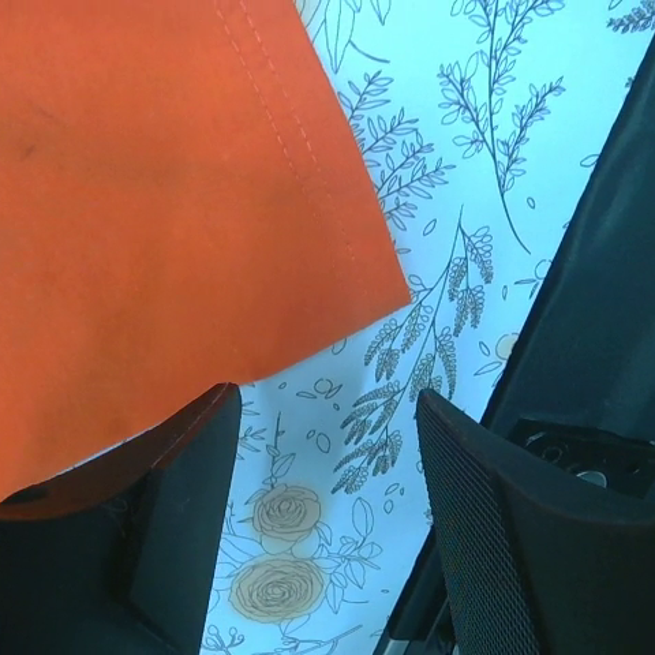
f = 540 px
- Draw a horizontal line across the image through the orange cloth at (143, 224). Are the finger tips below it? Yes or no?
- Yes.
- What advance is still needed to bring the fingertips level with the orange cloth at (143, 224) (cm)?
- Roughly 4 centimeters.
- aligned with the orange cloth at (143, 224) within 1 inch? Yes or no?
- no
